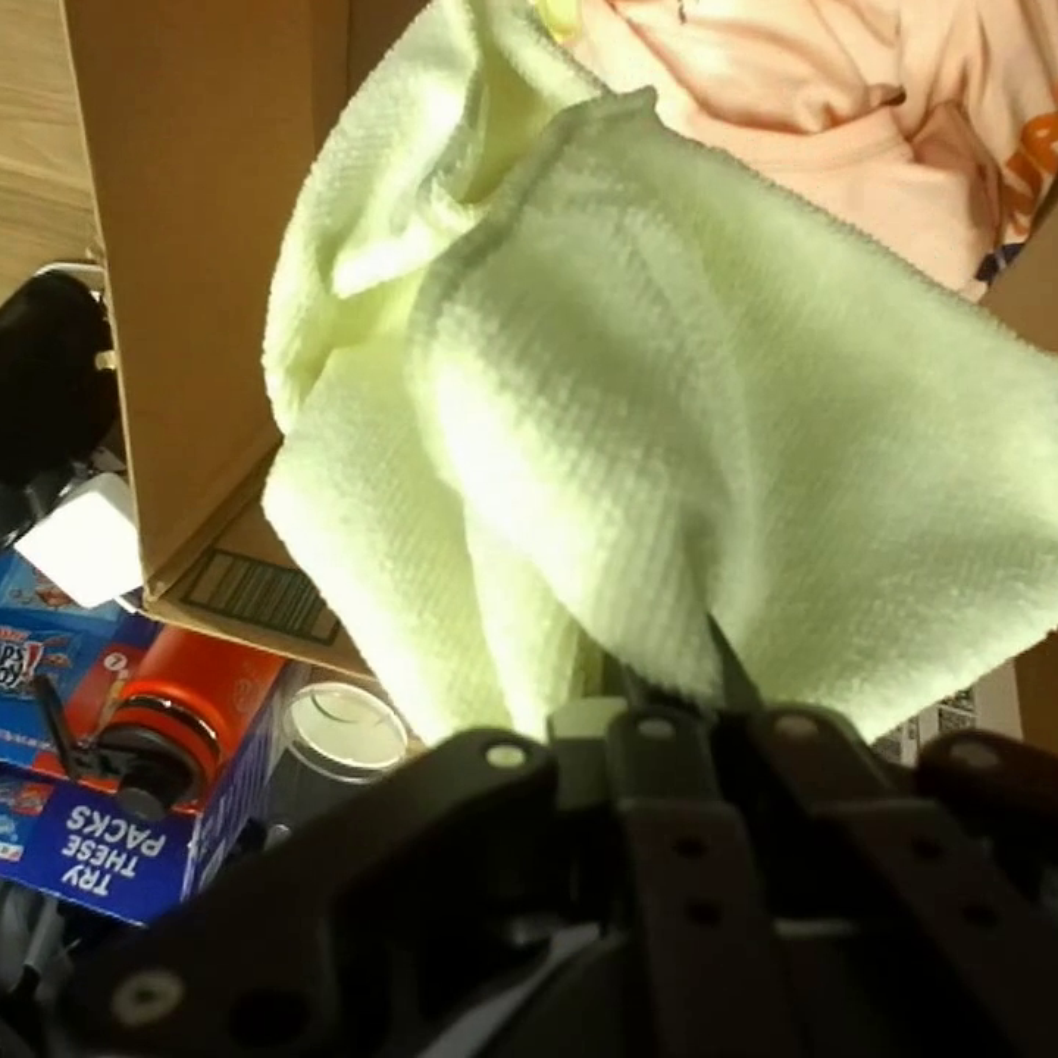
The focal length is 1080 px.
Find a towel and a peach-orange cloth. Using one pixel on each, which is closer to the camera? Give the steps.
Towel: at (650, 416), depth ≈ 16.0 cm
Peach-orange cloth: at (892, 105), depth ≈ 49.1 cm
Depths: 16.0 < 49.1
Closer: towel
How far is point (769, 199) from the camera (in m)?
0.176
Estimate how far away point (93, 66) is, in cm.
34.0
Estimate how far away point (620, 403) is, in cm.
16.1
